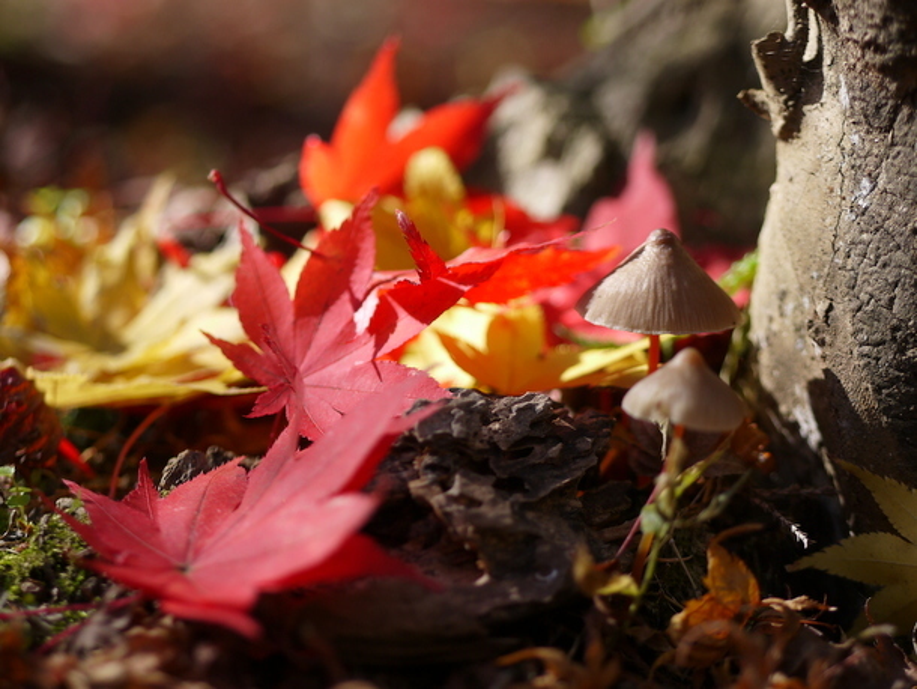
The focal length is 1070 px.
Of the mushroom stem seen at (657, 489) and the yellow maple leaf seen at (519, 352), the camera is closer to the mushroom stem.
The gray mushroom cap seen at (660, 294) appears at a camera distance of 176 mm.
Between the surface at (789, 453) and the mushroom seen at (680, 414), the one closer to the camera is the mushroom seen at (680, 414).
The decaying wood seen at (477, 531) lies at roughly 160 mm from the camera.
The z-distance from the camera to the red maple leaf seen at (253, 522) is 154 mm.
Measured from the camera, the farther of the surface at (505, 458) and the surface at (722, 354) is the surface at (722, 354).
